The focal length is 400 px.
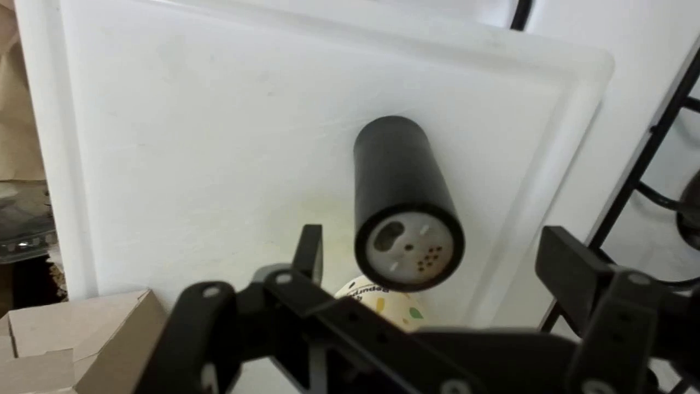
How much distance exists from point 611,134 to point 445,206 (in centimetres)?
18.4

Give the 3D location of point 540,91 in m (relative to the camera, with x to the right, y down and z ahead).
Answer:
(0.095, -0.054, 0.203)

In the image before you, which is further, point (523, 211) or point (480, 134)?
point (523, 211)

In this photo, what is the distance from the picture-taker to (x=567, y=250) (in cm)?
13.8

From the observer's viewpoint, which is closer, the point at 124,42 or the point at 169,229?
the point at 124,42

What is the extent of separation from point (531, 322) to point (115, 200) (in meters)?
0.317

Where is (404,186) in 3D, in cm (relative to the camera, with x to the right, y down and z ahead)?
(1.8, -0.4, 14.0)

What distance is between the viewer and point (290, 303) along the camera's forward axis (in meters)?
0.104

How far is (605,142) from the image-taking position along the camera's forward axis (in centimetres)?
25.7

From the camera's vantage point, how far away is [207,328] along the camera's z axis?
9.3 centimetres

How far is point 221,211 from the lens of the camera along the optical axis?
0.775 feet

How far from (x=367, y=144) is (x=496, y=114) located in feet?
0.239

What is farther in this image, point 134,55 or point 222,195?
point 222,195

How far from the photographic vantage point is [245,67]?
0.653 ft

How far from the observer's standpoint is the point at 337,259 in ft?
0.820

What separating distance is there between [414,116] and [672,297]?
132 mm

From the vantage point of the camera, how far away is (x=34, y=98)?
209mm
